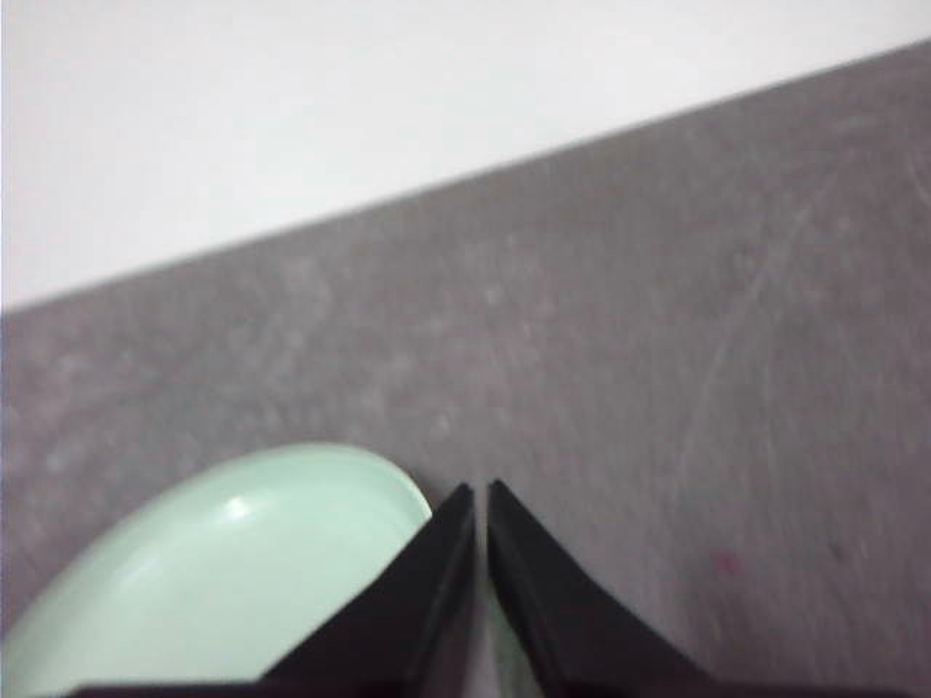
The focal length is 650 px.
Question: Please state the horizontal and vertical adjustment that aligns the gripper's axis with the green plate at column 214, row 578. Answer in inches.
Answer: left: 5.0 inches, then down: 5.8 inches

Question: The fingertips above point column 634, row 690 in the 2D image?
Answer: yes

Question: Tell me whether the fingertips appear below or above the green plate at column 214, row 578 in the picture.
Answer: above

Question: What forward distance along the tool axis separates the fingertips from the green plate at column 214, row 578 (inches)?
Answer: 6.0 inches

